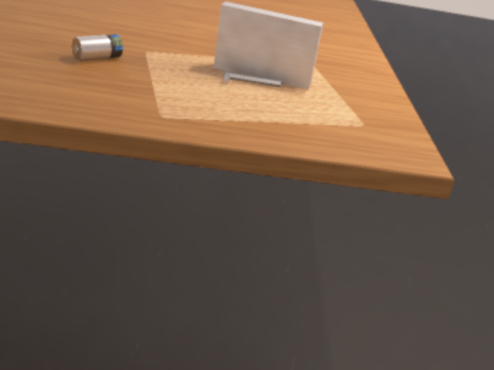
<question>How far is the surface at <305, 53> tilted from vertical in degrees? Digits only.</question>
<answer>0</answer>
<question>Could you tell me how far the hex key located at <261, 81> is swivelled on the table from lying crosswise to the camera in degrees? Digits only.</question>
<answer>3</answer>
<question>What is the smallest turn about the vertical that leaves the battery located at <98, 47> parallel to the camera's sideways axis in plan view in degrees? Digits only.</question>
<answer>38</answer>
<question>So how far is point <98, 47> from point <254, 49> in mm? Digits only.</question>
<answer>217</answer>
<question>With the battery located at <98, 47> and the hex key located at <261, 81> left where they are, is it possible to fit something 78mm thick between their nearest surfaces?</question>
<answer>Yes</answer>
